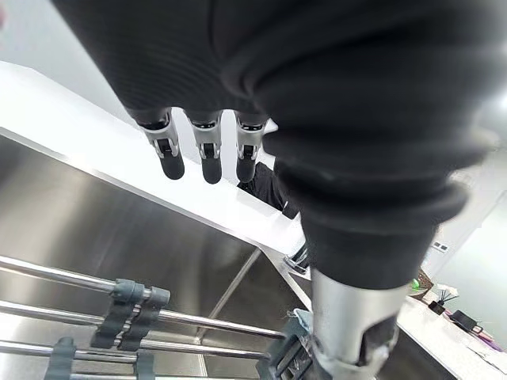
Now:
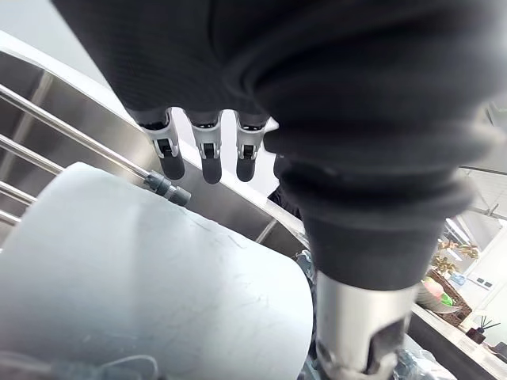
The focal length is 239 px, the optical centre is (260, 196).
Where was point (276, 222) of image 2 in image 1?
[260, 252]
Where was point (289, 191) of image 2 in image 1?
on the gripper
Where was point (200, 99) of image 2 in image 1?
on the gripper
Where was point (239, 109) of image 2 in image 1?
on the gripper
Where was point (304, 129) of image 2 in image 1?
on the gripper
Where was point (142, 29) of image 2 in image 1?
on the gripper
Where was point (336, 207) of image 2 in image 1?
on the gripper
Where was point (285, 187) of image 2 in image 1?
on the gripper
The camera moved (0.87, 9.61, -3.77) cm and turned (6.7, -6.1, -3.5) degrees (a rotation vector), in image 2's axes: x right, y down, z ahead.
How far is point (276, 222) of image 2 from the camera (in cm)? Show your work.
Same point in image 1: (260, 252)
Lens distortion: small
With the camera's turn undone = (260, 252) rotated by (-6.7, 6.1, 3.5) degrees = (282, 284)
Parallax in y = 284 - 222 = 62 px
Pixels from centre = 284 - 196 = 88 px
Depth = (focal length × move down - pixels from centre × move ahead) / parallax = (239 × 9.61 - 88 × (-3.77)) / 62 = (2296.79 - (-331.76)) / 62 = 2628.55 / 62 = 42.4 cm
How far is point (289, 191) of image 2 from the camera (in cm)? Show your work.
Same point in image 1: it moves with the camera, so can't triangulate
Depth by eye ≈ 7.2 cm
